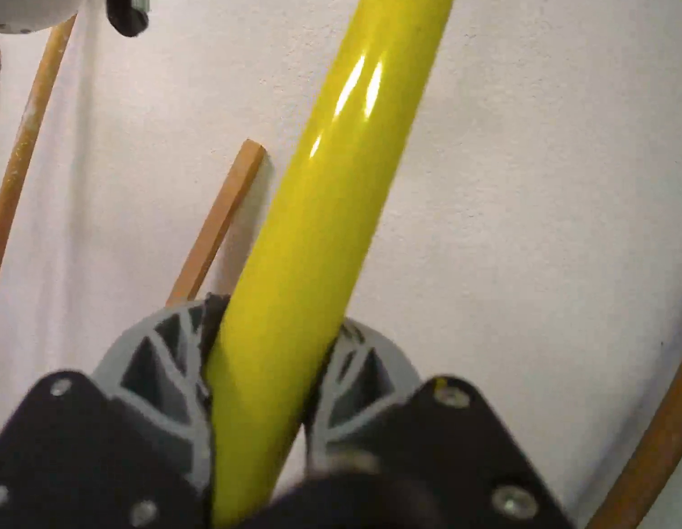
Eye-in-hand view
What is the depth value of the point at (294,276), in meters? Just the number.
0.096
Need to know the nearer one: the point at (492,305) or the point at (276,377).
point at (276,377)
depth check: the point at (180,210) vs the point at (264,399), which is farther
point at (180,210)
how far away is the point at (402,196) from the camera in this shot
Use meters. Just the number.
0.407
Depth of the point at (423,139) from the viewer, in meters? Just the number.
0.395
